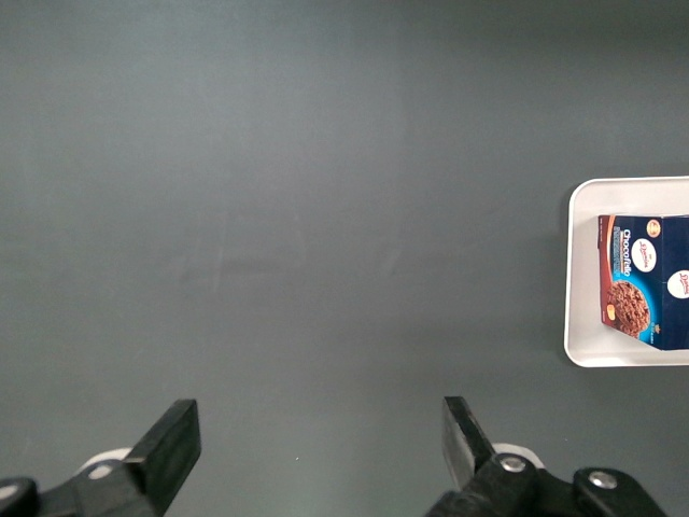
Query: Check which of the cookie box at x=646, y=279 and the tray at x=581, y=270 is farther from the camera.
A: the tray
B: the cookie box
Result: A
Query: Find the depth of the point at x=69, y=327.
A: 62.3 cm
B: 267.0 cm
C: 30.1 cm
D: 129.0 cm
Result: A
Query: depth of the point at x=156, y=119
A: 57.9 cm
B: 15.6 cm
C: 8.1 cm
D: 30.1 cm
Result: A
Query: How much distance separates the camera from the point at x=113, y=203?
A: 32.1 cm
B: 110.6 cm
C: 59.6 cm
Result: C
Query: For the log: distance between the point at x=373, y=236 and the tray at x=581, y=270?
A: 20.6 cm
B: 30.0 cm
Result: B
